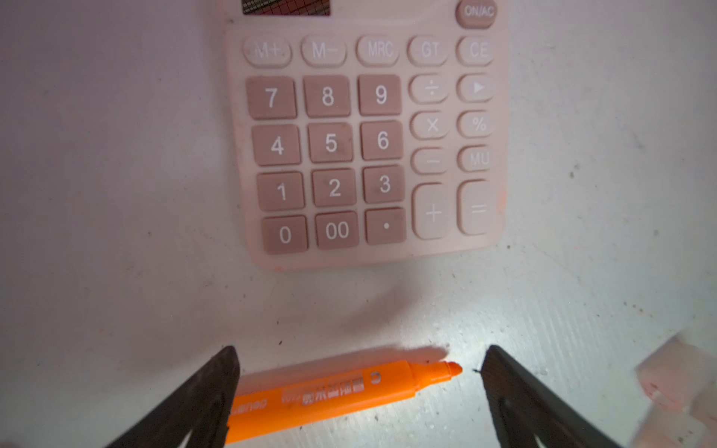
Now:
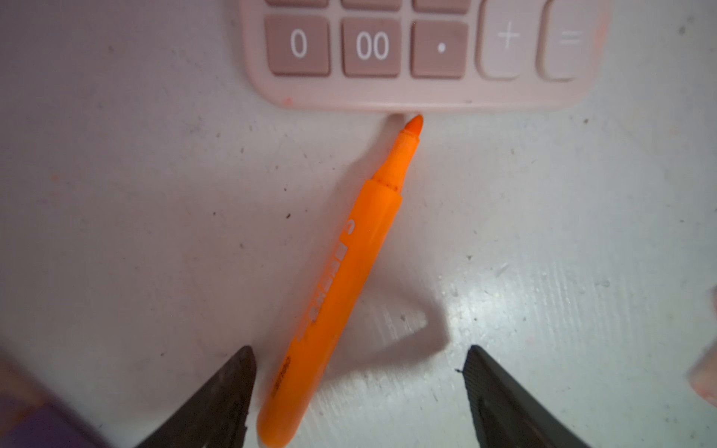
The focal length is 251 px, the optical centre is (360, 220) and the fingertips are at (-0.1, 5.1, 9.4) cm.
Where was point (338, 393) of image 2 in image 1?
out of view
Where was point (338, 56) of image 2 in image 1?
[313, 238]
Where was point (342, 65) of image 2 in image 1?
[317, 243]
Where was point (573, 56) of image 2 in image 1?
[483, 219]
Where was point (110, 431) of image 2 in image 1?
out of view
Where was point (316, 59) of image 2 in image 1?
[298, 242]
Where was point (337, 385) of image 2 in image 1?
out of view
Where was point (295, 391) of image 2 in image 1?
out of view
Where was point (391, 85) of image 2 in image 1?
[353, 250]
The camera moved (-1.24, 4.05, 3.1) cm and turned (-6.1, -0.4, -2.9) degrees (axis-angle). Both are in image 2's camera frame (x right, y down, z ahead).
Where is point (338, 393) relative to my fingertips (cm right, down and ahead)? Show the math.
In image 1: out of view, so can't triangulate
Depth by eye ~ 10.4 cm
Right of the camera ~ -0.9 cm
Down from the camera ~ 6.7 cm
From the fingertips = (right, down, depth) - fingertips = (-0.9, 6.7, 10.4) - (-0.1, 5.1, 9.4) = (-0.8, 1.6, 1.0) cm
Between the fingers? no
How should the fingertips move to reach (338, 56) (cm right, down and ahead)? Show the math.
In image 1: (313, 238)
Lens distortion: small
Corrected for the turn = (313, 238) rotated by (6.1, 0.4, 2.9) degrees = (315, 209)
Shift in y = 209 - 56 = 153 px
Pixels from centre = 209 - 220 = -11 px
Depth = (focal length * move down - pixels from centre * move ahead) / shift = (251 * 4.05 - (-11) * 3.1) / 153 = (1016.55 - (-34.1)) / 153 = 1050.65 / 153 = 6.9 cm
Right of the camera ~ -0.6 cm
Down from the camera ~ -4.2 cm
From the fingertips = (right, down, depth) - fingertips = (-0.6, -4.2, 6.9) - (-0.1, 5.1, 9.4) = (-0.5, -9.3, -2.5) cm
Between the fingers? no
